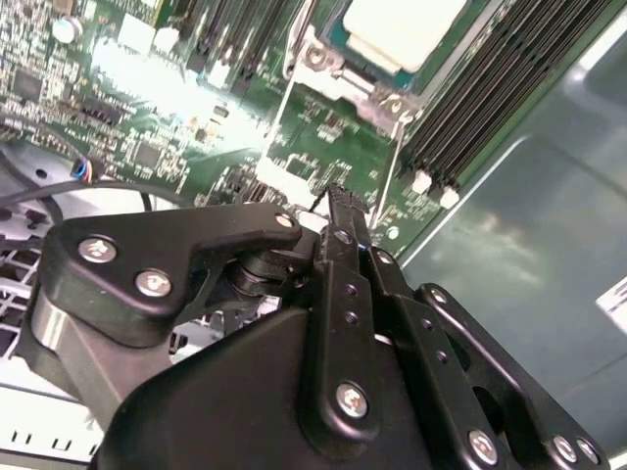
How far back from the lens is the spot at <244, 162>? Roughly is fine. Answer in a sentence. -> The depth is 208 mm.
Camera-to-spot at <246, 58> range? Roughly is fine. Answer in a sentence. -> It's about 175 mm away.
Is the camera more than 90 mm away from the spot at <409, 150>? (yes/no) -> yes
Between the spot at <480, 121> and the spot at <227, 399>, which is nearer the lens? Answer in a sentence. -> The spot at <227, 399> sits closer.
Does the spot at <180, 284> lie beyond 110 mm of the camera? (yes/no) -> no
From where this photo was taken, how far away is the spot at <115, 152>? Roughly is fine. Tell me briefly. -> About 198 mm.
